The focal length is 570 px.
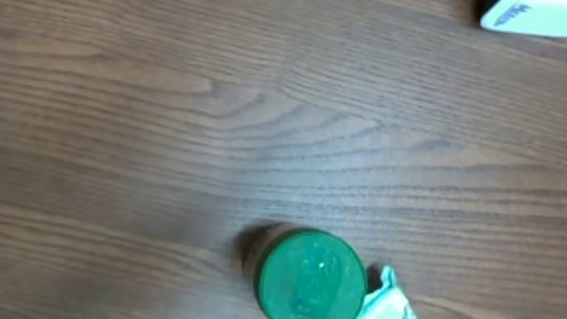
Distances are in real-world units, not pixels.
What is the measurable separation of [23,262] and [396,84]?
30.5 cm

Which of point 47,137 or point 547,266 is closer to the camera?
point 47,137

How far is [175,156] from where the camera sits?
16.06 inches

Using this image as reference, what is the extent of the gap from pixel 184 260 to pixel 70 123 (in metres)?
0.129

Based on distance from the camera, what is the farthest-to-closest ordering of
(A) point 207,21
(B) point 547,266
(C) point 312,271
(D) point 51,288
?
1. (B) point 547,266
2. (A) point 207,21
3. (D) point 51,288
4. (C) point 312,271

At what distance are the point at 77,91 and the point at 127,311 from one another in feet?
0.537

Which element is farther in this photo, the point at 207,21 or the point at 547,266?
the point at 547,266

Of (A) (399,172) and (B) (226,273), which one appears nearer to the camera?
(B) (226,273)

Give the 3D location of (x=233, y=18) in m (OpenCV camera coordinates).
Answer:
(-0.038, -0.104, 0.423)

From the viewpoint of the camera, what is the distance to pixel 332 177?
426 millimetres

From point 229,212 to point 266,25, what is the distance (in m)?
0.142

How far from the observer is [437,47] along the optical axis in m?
0.447

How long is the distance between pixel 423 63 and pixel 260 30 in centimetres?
12.7

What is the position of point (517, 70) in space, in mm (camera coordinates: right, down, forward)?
(179, -68, 457)

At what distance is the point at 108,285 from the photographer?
39.3 cm

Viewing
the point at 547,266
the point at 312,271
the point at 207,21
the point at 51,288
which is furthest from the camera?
the point at 547,266

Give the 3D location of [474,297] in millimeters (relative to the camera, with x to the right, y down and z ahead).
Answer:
(145, 106, 438)

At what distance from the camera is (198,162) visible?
41.0 cm

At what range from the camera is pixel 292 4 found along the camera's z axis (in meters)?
0.431

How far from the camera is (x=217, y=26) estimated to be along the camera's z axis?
42.0 cm

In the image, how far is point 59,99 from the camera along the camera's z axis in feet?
1.303

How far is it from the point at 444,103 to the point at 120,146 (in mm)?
246

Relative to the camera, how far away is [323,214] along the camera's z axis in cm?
42.3
